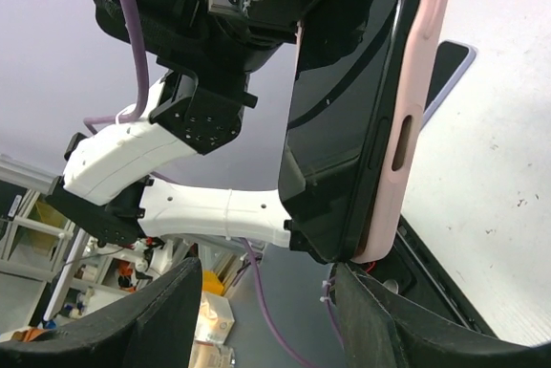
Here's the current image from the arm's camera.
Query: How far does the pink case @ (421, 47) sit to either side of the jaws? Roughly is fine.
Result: Right by 4 cm
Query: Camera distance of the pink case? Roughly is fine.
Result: 11 cm
